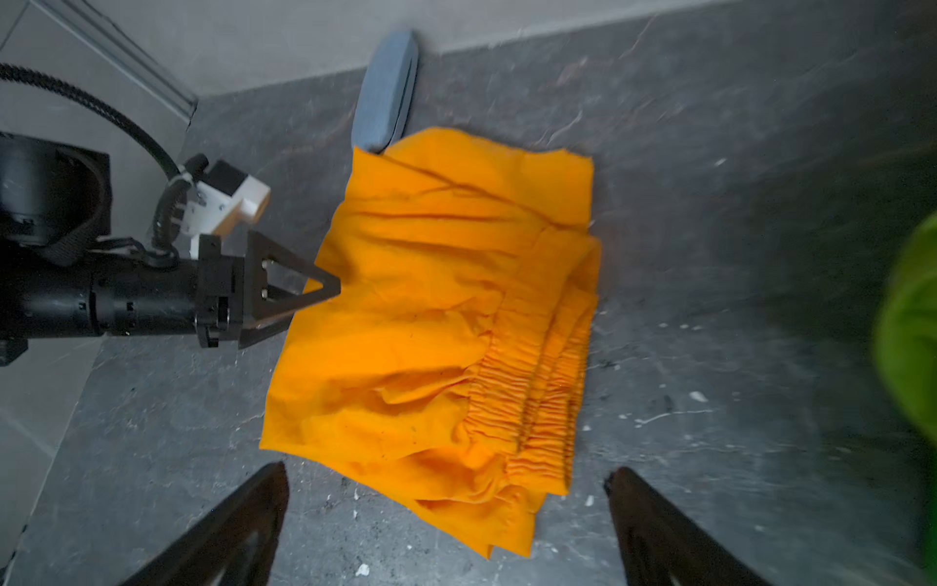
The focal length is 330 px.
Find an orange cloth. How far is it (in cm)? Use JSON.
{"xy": [427, 383], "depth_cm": 25.9}
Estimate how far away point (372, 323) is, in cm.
28.2
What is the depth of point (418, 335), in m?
0.266
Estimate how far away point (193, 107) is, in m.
0.603
